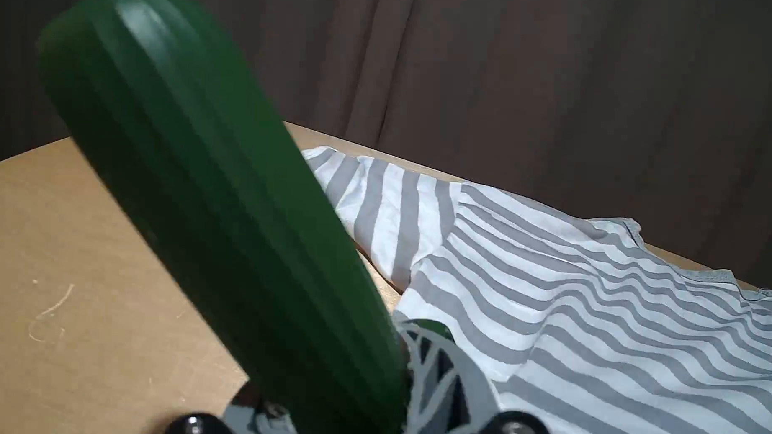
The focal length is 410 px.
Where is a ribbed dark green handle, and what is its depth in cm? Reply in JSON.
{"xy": [166, 109], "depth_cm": 5.4}
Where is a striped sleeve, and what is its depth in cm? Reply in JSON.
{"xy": [397, 213], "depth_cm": 28.9}
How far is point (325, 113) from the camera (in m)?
1.020
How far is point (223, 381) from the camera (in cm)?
15.7
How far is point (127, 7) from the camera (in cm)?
5.0
